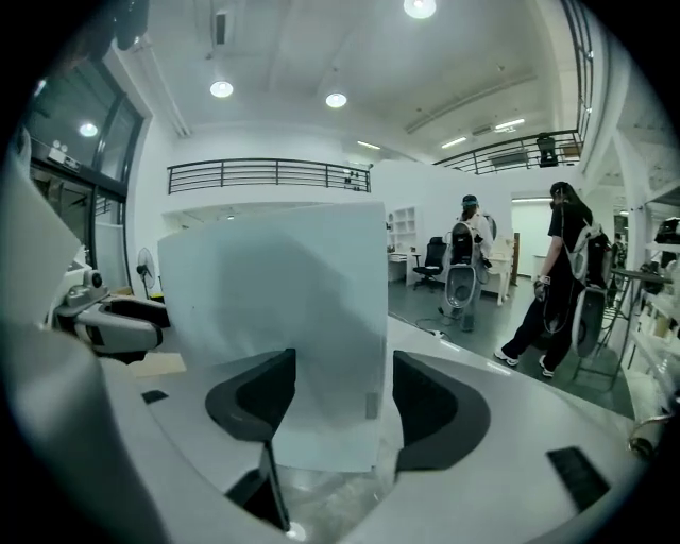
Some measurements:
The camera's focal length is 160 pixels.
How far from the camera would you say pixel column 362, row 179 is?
That's 506.5 cm.
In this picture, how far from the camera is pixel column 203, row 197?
The camera is 302.0 cm from pixel column 203, row 197.
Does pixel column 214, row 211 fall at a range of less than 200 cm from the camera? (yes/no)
no
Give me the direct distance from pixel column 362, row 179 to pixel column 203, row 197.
484.9 cm or so.
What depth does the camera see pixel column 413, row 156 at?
Somewhere near 563.0 cm.
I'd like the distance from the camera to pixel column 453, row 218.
Looks like 277.3 cm.
